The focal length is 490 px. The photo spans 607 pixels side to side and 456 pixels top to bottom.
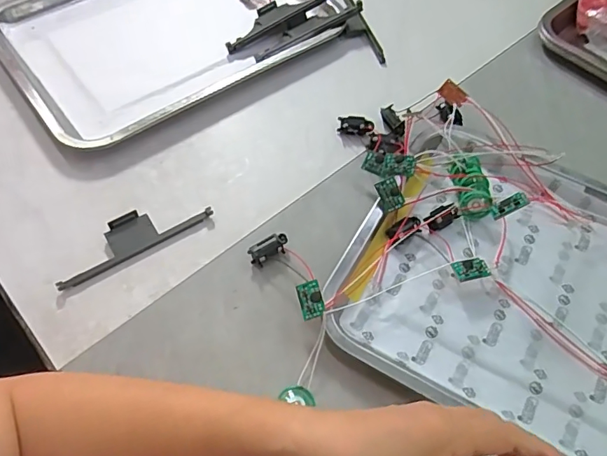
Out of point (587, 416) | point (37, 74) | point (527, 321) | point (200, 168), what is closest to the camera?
point (587, 416)

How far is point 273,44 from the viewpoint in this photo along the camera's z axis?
0.57m

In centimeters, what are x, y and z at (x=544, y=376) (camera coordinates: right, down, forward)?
(18.6, 11.4, 38.1)

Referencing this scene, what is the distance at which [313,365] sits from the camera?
1.240 ft

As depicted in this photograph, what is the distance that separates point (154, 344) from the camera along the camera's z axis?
0.39 m

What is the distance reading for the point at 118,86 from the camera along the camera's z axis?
20.33 inches

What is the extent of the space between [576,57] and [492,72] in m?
0.10

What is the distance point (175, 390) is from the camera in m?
0.30

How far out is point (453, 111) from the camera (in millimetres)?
503

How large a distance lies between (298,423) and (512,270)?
0.25 m

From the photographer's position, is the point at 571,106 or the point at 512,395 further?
the point at 571,106

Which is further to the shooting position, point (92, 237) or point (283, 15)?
point (283, 15)

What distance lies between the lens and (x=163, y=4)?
2.004 ft

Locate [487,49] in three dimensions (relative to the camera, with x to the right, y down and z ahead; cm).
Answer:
(22.0, -21.3, 58.9)

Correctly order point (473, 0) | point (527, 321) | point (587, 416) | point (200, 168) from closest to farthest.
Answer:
point (587, 416) → point (527, 321) → point (200, 168) → point (473, 0)

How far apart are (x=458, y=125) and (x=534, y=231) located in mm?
129

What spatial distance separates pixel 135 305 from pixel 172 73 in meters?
0.27

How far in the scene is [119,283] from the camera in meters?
0.41

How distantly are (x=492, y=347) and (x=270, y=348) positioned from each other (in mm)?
175

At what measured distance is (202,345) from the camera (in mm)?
384

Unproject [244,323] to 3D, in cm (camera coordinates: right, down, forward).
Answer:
(-4.7, 7.6, 39.6)

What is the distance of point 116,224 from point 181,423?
0.674 feet

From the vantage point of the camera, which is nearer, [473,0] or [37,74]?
[37,74]
